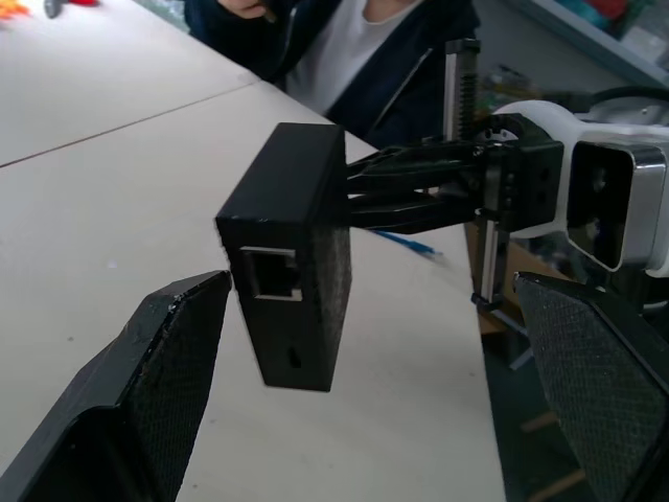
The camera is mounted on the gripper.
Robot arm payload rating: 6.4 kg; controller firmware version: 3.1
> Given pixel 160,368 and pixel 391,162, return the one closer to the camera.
pixel 160,368
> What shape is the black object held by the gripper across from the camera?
A rectangular block.
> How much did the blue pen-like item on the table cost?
Can't tell from the photo.
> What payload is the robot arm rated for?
The robot arm is rated for a payload of 6.4 kg.
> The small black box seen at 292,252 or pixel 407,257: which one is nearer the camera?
the small black box seen at 292,252
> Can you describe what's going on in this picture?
A robot arm with a black gripper is holding up a black object with a square opening over a pale table. Dark gripper fingers frame the near edge of the view, and a person in a dark jacket and white top is on the far side of the table. A few small colourful items lie in the far corner.
